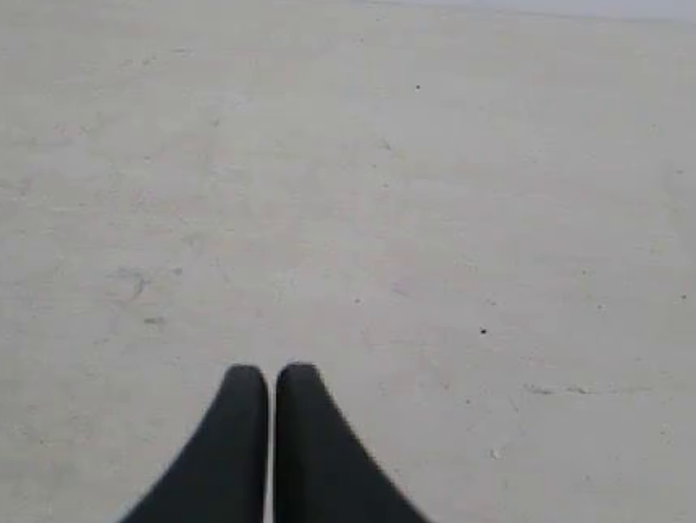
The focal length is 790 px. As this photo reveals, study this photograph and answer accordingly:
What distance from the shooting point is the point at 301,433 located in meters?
0.10

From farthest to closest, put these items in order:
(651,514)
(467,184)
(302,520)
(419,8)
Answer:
(419,8) > (467,184) > (651,514) > (302,520)

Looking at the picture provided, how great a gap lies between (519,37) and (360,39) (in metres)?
0.12

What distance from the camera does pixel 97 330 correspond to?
36.1cm

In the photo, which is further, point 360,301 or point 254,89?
point 254,89

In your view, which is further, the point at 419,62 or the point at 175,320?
the point at 419,62

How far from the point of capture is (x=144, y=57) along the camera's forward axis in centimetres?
57.2

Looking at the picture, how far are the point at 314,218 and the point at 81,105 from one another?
0.639ft

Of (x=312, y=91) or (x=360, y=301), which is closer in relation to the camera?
(x=360, y=301)

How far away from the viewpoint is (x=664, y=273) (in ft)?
1.35

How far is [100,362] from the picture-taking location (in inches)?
13.61

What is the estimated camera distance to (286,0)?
662 millimetres

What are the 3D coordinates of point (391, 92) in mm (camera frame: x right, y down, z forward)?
(30, -116, 544)

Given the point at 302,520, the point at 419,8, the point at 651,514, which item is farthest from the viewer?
the point at 419,8

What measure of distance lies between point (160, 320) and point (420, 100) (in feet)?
0.84

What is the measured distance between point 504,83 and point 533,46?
71 mm

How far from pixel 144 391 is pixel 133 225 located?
4.59 inches

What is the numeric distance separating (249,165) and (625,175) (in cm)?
22.0

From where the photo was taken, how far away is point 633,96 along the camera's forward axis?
21.81 inches

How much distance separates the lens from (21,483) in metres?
0.30

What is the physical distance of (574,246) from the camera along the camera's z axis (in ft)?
1.40

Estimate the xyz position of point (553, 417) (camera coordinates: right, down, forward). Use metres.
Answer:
(0.083, 0.063, 0.339)

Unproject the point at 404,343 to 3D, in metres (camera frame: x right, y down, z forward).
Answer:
(0.025, 0.037, 0.366)
